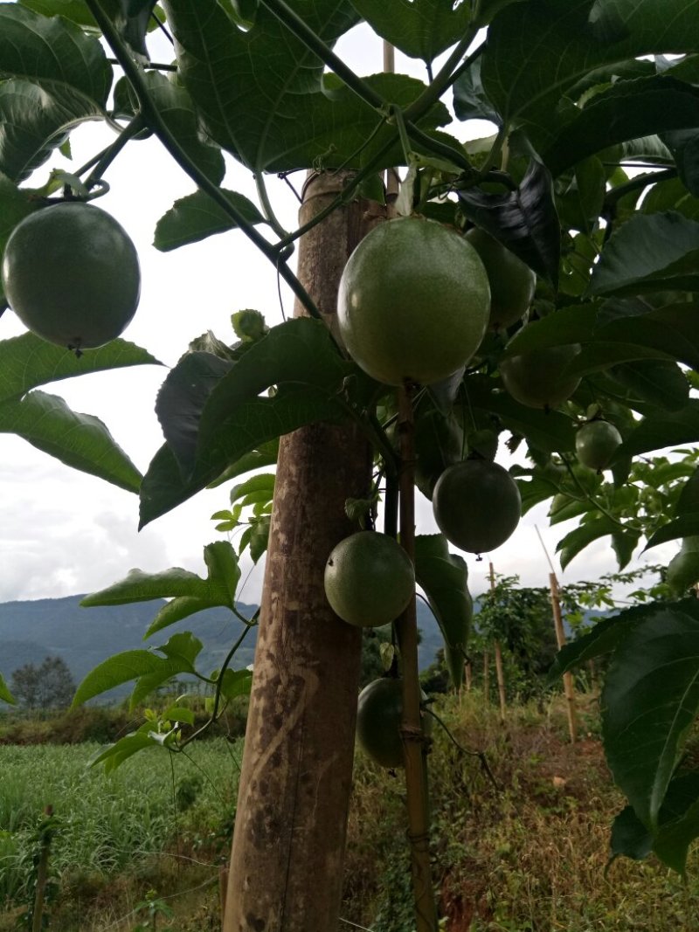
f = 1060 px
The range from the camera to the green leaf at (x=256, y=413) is 54.6 cm.
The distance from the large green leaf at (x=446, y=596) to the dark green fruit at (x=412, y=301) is 27.3 cm.
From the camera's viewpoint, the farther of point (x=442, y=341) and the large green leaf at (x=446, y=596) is the large green leaf at (x=446, y=596).
